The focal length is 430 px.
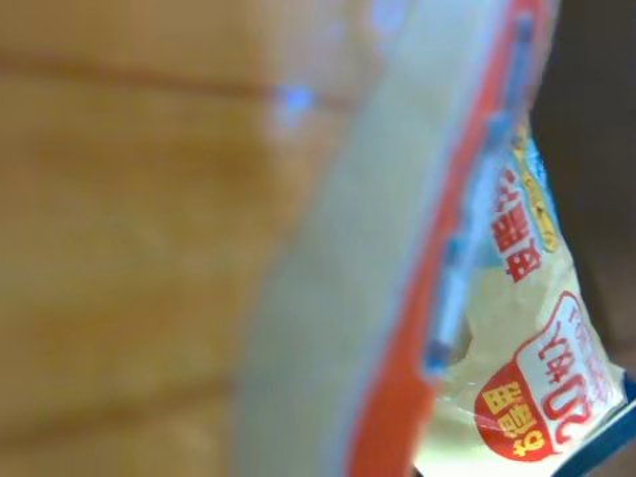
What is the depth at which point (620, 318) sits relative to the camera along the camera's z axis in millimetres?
140

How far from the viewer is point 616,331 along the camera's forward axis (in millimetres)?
141

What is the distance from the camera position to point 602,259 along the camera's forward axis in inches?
5.12

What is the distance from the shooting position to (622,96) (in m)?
0.114

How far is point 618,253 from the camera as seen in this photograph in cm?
13.1

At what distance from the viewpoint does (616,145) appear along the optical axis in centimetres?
11.8

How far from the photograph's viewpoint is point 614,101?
0.114 metres

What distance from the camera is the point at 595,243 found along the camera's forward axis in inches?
5.02
